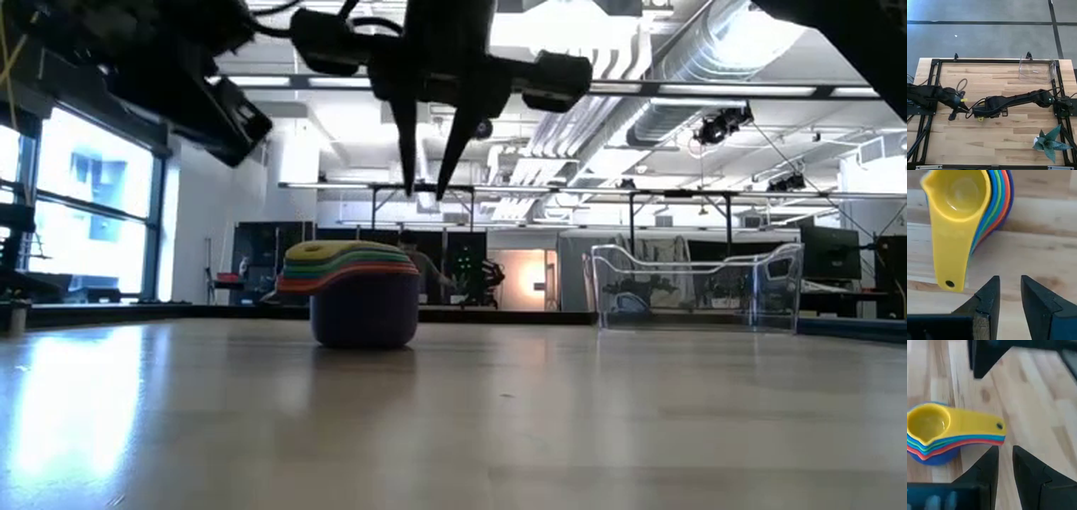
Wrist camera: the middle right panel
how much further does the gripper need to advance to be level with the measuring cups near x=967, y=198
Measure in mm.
approx. 53 mm

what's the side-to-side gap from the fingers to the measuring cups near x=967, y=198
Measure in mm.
left: 38 mm

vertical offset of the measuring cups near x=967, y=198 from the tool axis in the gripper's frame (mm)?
up: 55 mm

